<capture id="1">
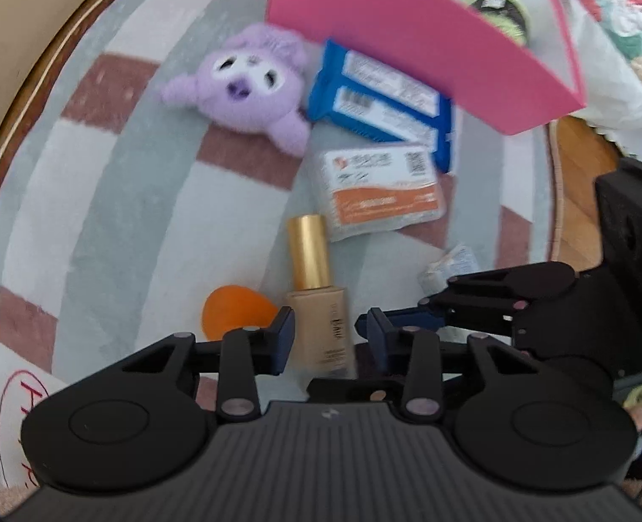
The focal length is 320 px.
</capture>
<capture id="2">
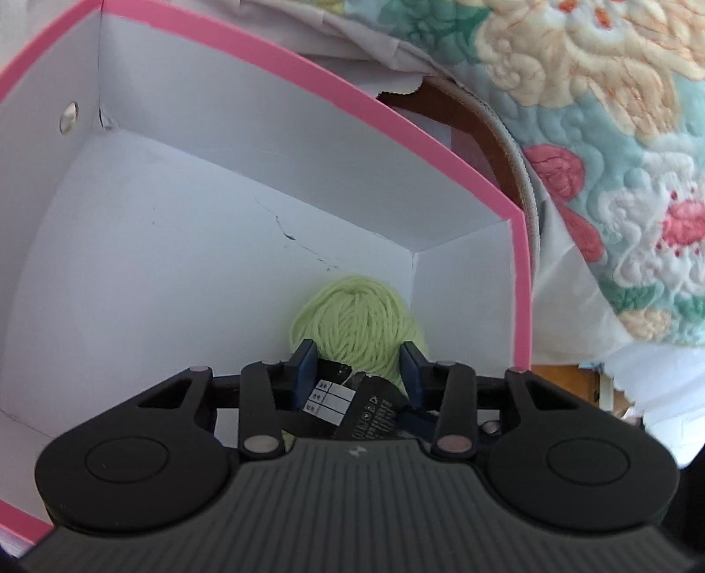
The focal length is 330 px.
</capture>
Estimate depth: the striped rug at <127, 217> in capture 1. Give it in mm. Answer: 181 millimetres
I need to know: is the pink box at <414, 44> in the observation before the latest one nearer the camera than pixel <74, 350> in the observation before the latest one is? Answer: no
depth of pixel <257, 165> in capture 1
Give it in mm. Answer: 209 millimetres
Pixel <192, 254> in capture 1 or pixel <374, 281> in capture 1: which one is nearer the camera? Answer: pixel <192, 254> in capture 1
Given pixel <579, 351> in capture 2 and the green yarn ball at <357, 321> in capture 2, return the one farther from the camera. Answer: pixel <579, 351> in capture 2
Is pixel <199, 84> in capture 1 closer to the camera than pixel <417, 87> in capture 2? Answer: yes
